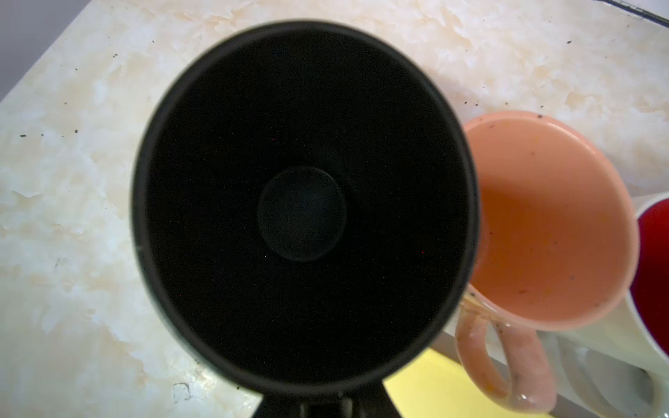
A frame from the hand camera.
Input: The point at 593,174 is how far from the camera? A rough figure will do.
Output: Roughly 11 centimeters
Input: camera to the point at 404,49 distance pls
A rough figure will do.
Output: Roughly 23 centimeters
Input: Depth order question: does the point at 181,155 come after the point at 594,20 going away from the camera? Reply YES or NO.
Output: NO
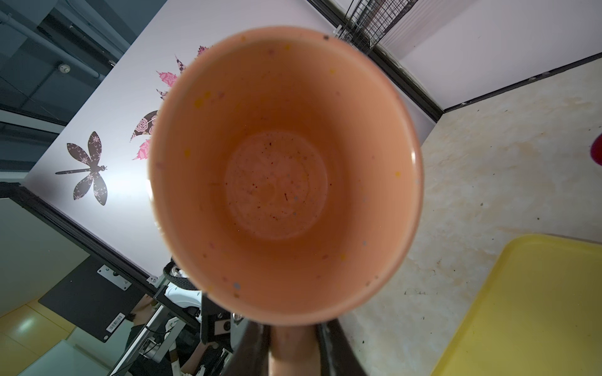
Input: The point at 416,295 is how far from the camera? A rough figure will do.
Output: Roughly 41 centimeters
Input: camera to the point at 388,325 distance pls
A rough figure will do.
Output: Roughly 42 centimeters
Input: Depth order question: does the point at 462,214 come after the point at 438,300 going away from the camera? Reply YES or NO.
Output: YES
